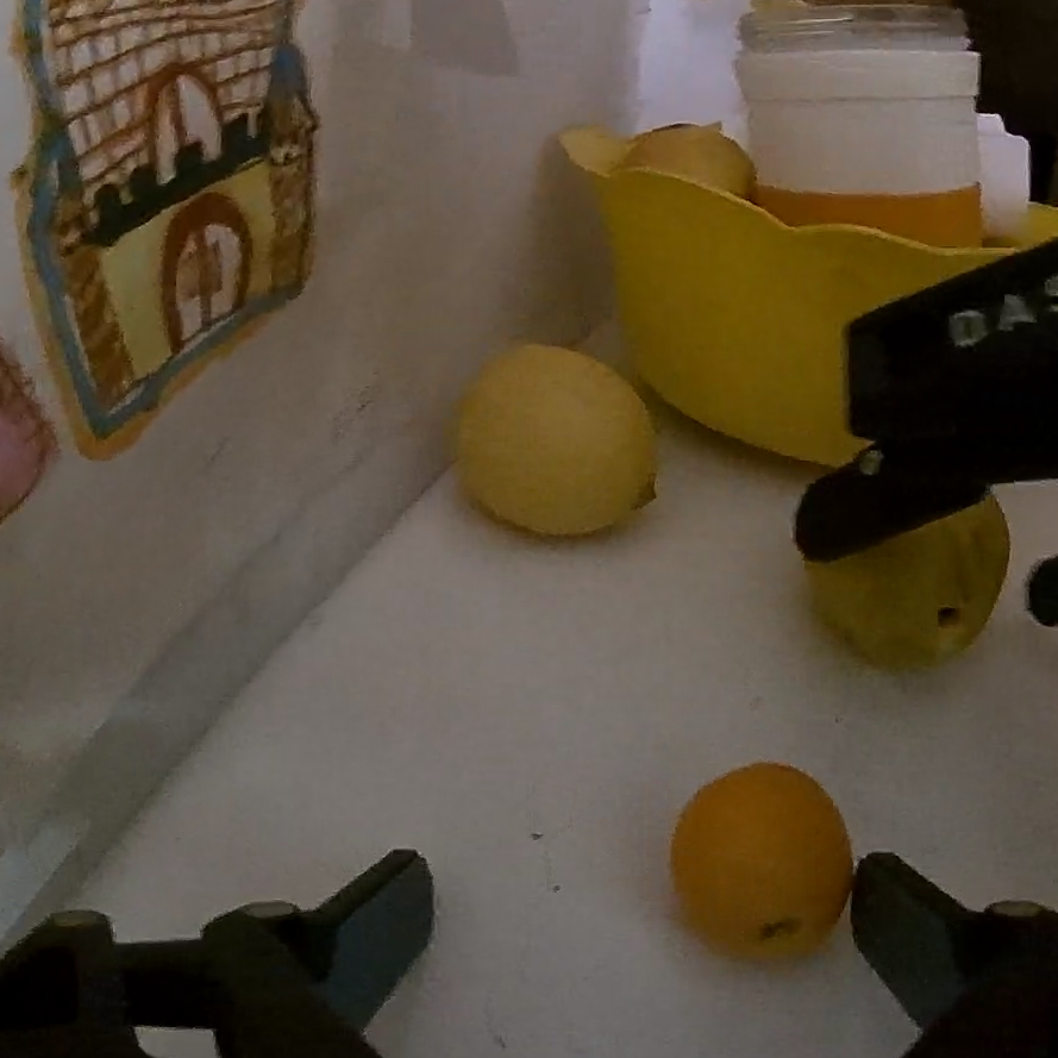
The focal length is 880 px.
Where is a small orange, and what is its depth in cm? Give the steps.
Location: (762, 850)
Endpoints: (762, 764), (762, 958)
Apparent span = 958 - 764 = 194 px
Actual span ≈ 3.5 cm
Depth = focal length * actual span / apparent span = 880 * 3.5 / 194 = 15.9 cm
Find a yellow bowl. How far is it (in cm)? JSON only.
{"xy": [736, 307], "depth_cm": 24.9}
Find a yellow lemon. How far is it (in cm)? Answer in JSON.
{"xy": [695, 152], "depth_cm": 27.5}
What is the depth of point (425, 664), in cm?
21.1
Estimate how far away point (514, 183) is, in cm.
26.7
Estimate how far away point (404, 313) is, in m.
0.224
